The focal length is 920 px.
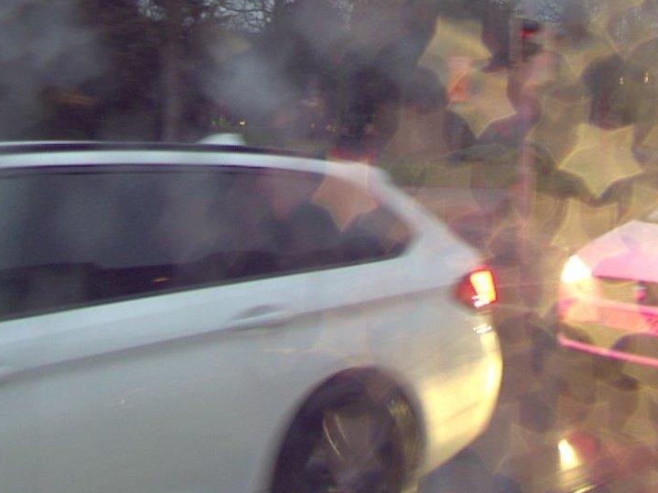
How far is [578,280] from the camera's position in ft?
21.4

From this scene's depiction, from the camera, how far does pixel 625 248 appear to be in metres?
6.37

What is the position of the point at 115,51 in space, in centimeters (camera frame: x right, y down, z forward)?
(-584, -513, 2453)

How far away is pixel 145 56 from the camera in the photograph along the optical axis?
28.4 metres

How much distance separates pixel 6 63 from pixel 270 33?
912 inches

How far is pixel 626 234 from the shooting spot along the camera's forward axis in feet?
21.7

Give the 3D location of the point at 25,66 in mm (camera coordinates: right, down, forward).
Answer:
(-8499, -4836, 25064)

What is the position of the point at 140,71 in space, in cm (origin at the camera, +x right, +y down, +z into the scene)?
(-580, -520, 2774)

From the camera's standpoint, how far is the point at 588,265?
21.5ft

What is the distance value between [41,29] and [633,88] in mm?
56665

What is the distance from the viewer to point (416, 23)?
49601 millimetres

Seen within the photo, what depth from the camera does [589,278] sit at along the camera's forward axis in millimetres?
6500

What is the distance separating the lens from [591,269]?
6432mm

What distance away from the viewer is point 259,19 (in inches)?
1830
